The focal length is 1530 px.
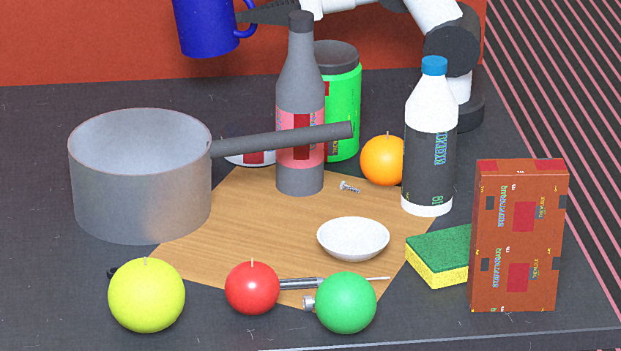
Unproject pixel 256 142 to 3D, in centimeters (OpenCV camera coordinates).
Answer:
(-6.3, -3.9, 179.4)

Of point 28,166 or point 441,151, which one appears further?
point 28,166

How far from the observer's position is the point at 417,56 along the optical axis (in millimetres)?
2254

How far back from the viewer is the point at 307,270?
1738 millimetres

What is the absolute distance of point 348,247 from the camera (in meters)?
1.775

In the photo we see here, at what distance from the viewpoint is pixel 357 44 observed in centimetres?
223.2

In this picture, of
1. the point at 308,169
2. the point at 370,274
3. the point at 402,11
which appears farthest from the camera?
the point at 402,11

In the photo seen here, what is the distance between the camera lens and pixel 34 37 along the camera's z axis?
2.159m

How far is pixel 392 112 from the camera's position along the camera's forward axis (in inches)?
82.03

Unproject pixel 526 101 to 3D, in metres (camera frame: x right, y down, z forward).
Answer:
(0.567, -0.195, 4.014)

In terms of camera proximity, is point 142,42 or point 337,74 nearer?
point 337,74

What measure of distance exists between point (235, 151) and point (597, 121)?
2.280 meters

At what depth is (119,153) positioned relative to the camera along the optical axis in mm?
1896

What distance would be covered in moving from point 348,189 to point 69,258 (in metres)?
0.361

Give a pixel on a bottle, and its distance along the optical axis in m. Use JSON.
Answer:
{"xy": [430, 142], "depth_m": 1.794}

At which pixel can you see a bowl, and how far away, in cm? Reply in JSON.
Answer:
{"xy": [353, 238], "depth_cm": 179.2}

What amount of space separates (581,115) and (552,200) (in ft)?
7.851

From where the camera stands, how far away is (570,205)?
3547mm

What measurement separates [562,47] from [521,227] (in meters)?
2.768
